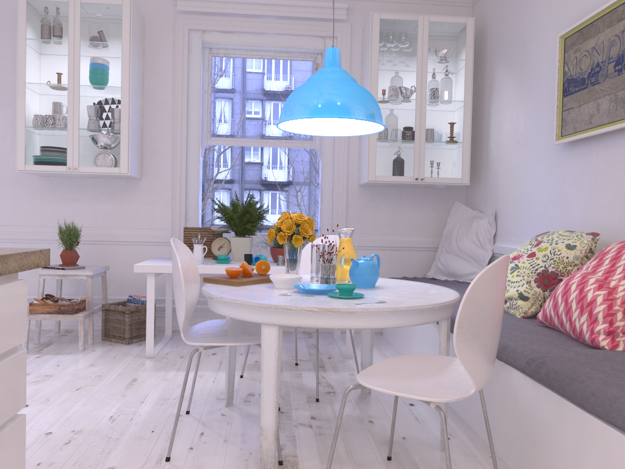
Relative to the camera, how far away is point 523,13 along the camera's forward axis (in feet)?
12.0

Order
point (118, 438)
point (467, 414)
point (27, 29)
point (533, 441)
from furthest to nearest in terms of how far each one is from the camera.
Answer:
point (27, 29) → point (467, 414) → point (118, 438) → point (533, 441)

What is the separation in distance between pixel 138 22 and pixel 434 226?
9.57ft

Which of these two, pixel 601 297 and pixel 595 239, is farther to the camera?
pixel 595 239

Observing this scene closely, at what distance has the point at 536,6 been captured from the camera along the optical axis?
138 inches

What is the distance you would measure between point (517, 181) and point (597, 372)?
7.44ft

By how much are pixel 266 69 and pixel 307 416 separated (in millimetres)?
3111

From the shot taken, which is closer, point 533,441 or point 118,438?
point 533,441

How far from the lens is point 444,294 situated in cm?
230

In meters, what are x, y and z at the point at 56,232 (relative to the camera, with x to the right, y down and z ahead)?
(-2.08, -0.02, 4.40)

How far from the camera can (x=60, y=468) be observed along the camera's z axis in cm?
198

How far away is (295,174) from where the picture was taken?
310 inches

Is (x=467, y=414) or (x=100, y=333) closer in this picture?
(x=467, y=414)

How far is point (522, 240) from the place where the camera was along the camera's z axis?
3.61 metres

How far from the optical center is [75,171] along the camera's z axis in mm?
4020

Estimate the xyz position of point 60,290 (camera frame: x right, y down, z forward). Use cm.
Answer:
(-196, 43, 420)

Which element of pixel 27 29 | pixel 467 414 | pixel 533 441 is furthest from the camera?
pixel 27 29

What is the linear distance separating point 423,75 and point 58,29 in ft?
9.02

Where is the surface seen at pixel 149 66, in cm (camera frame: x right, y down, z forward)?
(-133, -137, 442)

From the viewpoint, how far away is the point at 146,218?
4458 mm

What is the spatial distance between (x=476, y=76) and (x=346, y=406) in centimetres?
306

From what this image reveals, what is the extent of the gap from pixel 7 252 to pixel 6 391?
1.01ft

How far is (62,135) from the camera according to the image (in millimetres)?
4007
